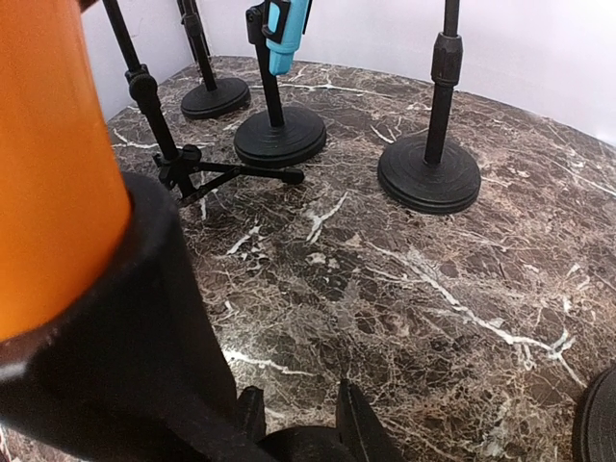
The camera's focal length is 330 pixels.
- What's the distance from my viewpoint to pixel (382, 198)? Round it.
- About 0.31 m
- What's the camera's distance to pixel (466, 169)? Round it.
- About 0.30 m
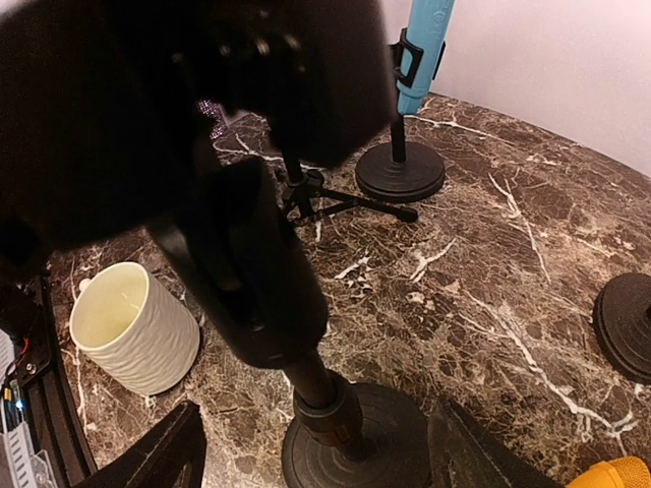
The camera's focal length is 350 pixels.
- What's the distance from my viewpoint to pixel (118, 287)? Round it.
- About 0.29 m
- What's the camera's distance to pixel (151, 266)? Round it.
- About 0.40 m
